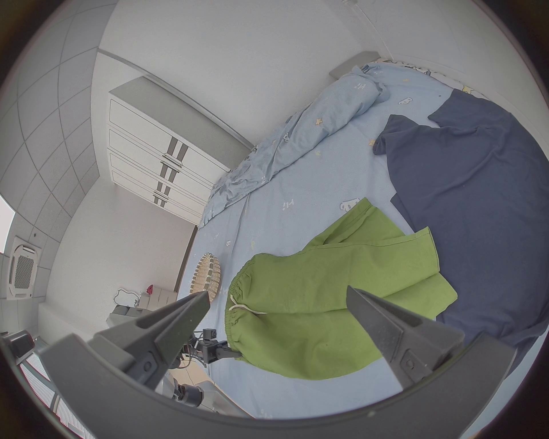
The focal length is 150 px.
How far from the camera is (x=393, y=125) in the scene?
11.77 inches

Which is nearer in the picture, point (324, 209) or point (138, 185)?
point (324, 209)

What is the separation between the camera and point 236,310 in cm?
37.8

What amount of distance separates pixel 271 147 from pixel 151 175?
1.716 metres

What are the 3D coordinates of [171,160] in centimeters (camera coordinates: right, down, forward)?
(-107.9, -62.2, 130.3)

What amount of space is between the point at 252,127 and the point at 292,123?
1.062 metres

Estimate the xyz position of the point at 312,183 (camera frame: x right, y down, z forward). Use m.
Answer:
(0.127, -0.118, 0.466)

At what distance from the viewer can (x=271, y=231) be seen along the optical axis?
51.5 cm

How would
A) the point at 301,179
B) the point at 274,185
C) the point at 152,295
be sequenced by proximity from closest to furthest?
the point at 301,179
the point at 274,185
the point at 152,295

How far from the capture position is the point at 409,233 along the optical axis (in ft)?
0.689

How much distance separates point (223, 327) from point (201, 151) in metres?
1.377

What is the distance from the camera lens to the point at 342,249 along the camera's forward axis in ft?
0.897

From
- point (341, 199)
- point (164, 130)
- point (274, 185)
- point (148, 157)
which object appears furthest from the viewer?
point (148, 157)

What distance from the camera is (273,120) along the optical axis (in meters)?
1.405

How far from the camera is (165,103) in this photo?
101.8 centimetres

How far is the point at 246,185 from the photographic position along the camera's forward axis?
2.697 ft

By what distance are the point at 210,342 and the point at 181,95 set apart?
79.48 inches

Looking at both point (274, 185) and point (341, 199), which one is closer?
point (341, 199)

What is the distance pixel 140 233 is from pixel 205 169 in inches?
89.61

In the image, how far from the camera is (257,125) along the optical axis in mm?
1472

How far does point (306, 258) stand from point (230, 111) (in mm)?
1694

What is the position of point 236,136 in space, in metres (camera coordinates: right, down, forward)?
(-0.437, -0.978, 1.571)

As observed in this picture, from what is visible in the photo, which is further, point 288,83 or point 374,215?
point 288,83
